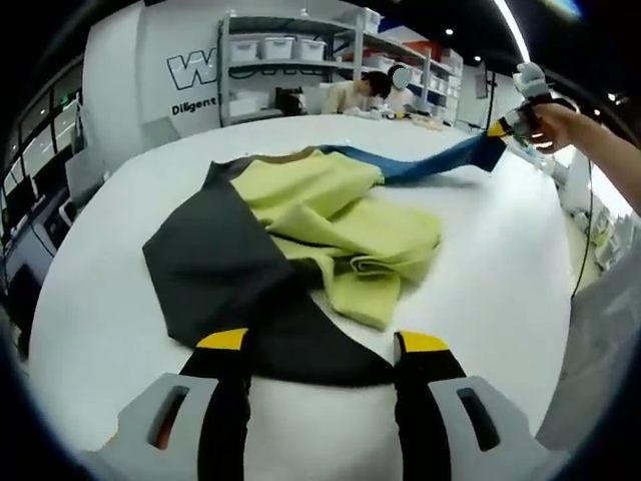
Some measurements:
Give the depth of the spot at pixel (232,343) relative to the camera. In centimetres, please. Close to 8.6 cm.
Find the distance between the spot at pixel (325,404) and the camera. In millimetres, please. I'd estimate 90 mm.
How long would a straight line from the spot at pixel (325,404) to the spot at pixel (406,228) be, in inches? Just about 6.1 in.
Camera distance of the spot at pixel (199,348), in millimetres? It's roughly 77 mm from the lens.
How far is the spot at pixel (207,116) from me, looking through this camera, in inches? It's roughly 72.4 in from the lens.
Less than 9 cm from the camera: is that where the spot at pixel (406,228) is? no
